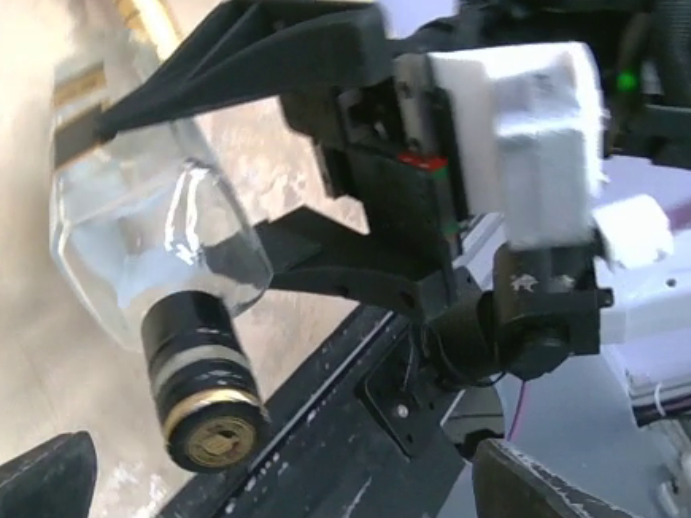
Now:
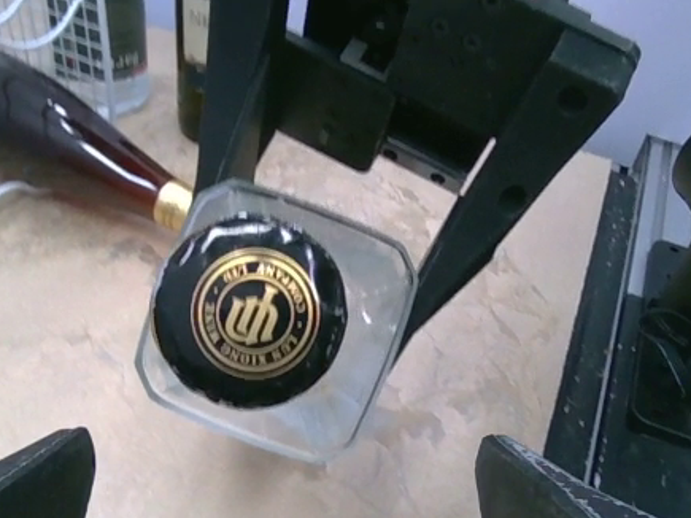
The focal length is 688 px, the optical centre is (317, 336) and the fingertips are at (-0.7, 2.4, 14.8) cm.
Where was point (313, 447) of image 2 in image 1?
[123, 335]
